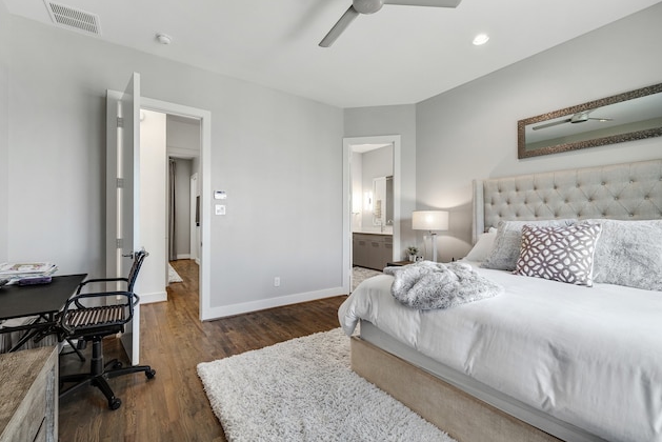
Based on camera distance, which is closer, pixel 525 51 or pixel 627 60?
pixel 627 60

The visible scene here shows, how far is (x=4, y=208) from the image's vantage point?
7.43 ft

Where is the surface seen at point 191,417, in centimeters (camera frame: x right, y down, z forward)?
(-80, 112, 171)

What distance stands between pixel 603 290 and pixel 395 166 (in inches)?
111

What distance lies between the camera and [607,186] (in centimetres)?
240

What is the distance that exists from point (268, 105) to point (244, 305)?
7.99ft

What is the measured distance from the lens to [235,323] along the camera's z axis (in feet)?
10.5

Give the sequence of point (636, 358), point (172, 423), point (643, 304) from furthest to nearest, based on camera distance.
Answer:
point (172, 423), point (643, 304), point (636, 358)

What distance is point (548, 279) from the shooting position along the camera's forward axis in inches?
76.8

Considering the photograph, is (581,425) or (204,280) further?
(204,280)

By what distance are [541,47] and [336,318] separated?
3331 mm

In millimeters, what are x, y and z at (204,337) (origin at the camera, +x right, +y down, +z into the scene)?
(-1192, 1097, 2839)

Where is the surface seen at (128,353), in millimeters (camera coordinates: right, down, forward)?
(-1553, 1015, 2310)

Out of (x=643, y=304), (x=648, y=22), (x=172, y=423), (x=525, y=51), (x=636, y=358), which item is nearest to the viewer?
(x=636, y=358)

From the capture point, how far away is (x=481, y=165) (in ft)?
11.1

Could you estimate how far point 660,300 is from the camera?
1465 mm

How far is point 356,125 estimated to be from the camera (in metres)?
4.33

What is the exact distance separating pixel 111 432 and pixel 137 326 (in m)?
0.77

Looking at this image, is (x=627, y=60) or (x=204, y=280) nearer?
(x=627, y=60)

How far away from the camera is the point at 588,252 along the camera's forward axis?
1894mm

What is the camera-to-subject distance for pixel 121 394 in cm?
192

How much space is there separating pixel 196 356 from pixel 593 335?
2554 mm

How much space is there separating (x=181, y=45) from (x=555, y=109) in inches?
138
